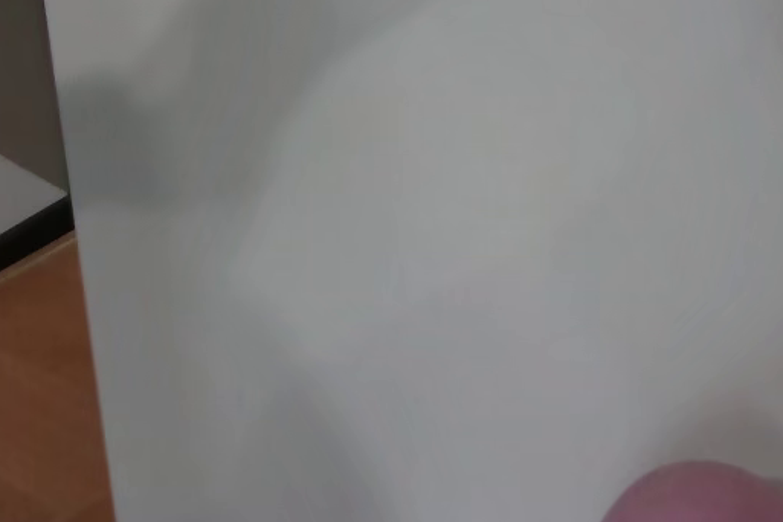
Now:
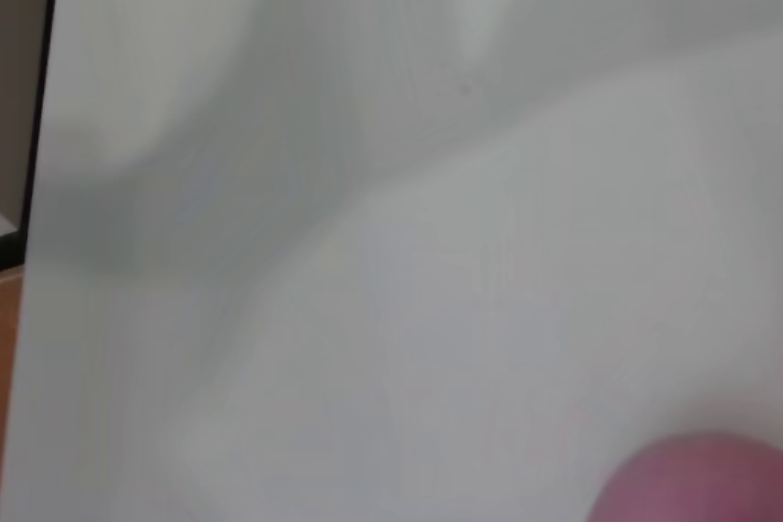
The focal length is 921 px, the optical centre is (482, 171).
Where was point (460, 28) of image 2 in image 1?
out of view
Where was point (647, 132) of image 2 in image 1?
out of view
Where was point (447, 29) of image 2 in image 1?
out of view
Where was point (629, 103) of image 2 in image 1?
out of view
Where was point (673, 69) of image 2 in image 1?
out of view
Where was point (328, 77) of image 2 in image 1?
out of view
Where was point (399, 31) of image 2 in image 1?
out of view
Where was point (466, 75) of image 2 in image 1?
out of view
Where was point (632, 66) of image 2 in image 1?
out of view
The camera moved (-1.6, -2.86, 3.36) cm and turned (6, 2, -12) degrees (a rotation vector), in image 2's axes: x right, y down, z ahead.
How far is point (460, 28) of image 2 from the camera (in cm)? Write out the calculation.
Same point in image 1: out of view, so can't triangulate
Estimated depth ≈ 31.8 cm
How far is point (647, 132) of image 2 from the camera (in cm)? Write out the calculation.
Same point in image 1: out of view, so can't triangulate
Estimated depth ≈ 27.7 cm
